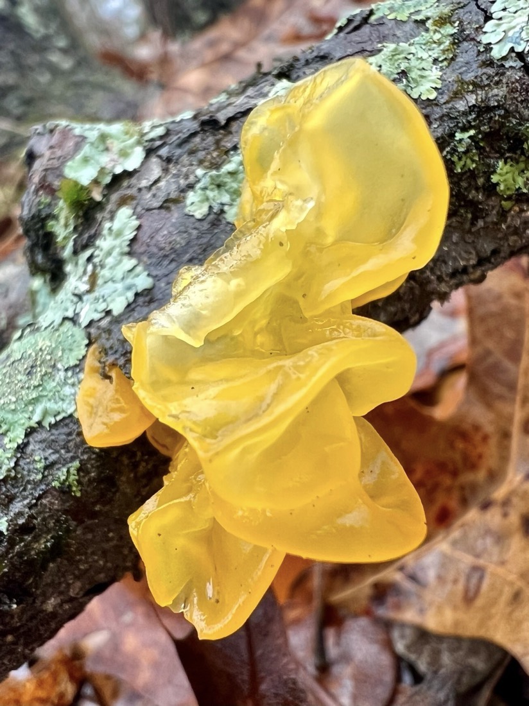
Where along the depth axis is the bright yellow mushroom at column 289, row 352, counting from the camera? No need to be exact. 83 millimeters.
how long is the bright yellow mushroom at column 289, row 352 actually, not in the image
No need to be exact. 50 millimeters.
